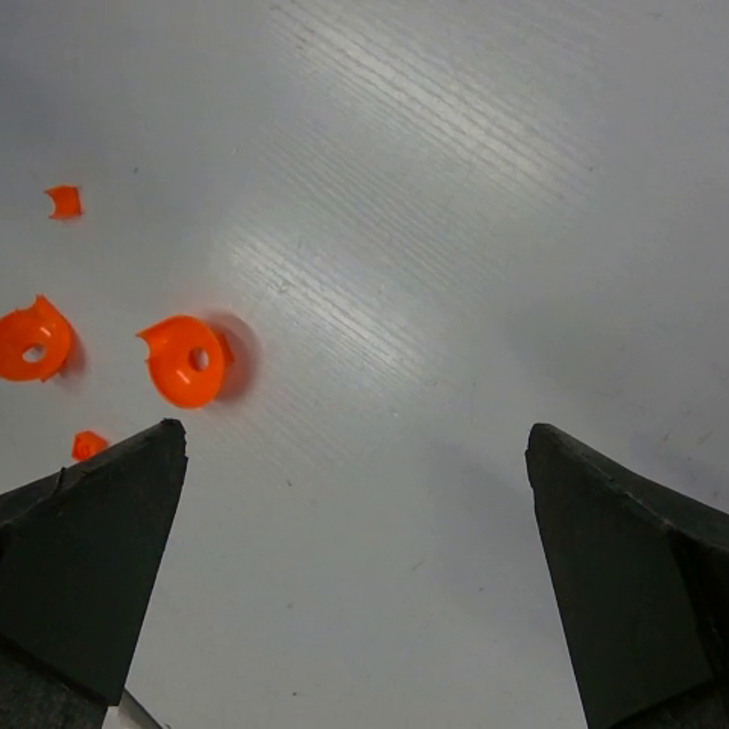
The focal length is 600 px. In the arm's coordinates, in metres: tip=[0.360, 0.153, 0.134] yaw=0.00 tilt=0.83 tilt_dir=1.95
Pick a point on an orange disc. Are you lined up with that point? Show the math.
Orange disc: at (26, 345)
Going straight down, the gripper lands at: (472, 372)
Offset right in the picture ~ -0.267 m
Offset up in the picture ~ 0.004 m
Picture right, in the arm's axes = (cos(yaw), sin(yaw)) = (cos(0.00), sin(0.00)) = (1.000, 0.000)
Picture up, in the arm's axes = (-sin(yaw), cos(yaw)) = (0.000, 1.000)
Move = offset right * picture right + offset up * picture up = -0.267 * (1.000, 0.000) + 0.004 * (0.000, 1.000) = (-0.267, 0.004) m
Goal = tip + move = (0.360, 0.153) + (-0.267, 0.004) = (0.093, 0.157) m
Length of the move = sqrt((-0.267)**2 + 0.004**2) = 0.267 m
Lined up (within 0.02 m)? 0.267 >= 0.02, so no
